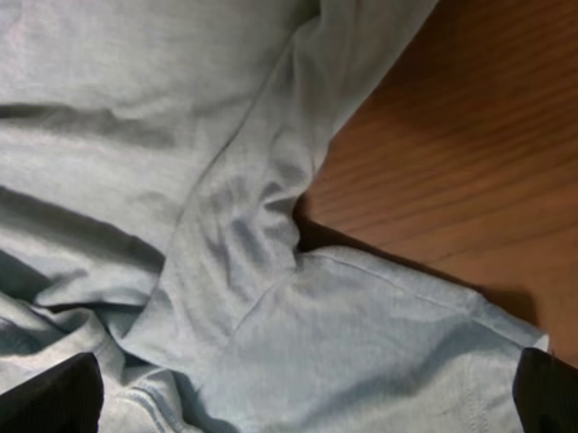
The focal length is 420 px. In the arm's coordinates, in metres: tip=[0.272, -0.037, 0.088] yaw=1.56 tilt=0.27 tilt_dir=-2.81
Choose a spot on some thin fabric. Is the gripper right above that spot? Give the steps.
Thin fabric: at (117, 125)
Going straight down, the gripper lands at: (326, 269)
Error right in the image ≈ -0.097 m
Error up in the image ≈ 0.065 m
Image right, in the arm's axes = (cos(yaw), sin(yaw)) = (cos(1.56), sin(1.56)) = (0.011, 1.000)
Image up, in the arm's axes = (-sin(yaw), cos(yaw)) = (-1.000, 0.011)
Move = error right · image right + error up · image up = -0.097 · (0.011, 1.000) + 0.065 · (-1.000, 0.011) = (-0.066, -0.096) m
Goal = tip + move = (0.272, -0.037) + (-0.066, -0.096) = (0.206, -0.133) m
Length of the move = √((-0.066)² + (-0.096)²) = 0.116 m
Lined up (within 0.02 m)? 0.116 ≥ 0.02, so no
